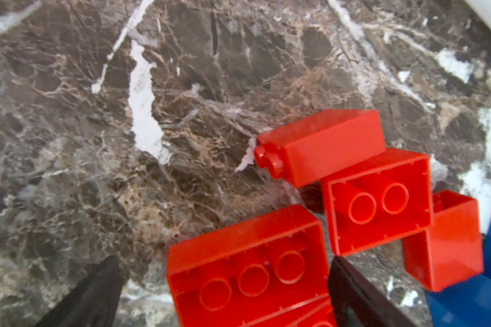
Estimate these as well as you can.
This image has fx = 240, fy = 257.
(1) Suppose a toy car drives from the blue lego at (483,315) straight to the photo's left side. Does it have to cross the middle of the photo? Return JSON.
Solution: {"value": "yes"}
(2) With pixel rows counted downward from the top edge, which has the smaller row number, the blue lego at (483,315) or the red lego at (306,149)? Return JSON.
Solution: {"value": "the red lego"}
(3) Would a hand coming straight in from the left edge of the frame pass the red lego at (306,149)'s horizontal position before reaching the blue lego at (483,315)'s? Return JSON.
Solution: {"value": "yes"}
